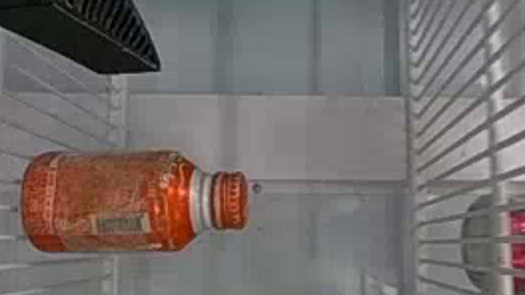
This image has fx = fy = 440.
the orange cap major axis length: 3.3cm.
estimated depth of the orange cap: 26.3cm.
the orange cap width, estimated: 1.9cm.
